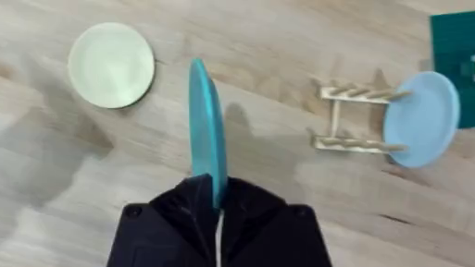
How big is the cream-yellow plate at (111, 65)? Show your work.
Physical size ≈ 11.6 cm
Opposite edges: (68, 65), (154, 65)
Size in the image = 154 - 68 = 86 px
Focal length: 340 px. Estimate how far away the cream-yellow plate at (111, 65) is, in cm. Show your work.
Depth = focal length · physical size / size in the image = 340 · 11.6 / 86 = 45.9 cm
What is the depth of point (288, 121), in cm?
46.9
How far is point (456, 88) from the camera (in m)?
0.467
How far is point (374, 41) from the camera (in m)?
0.467
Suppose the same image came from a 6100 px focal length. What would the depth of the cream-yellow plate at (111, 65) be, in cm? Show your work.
Depth = focal length · physical size / size in the image = 6100 · 11.6 / 86 = 822.8 cm
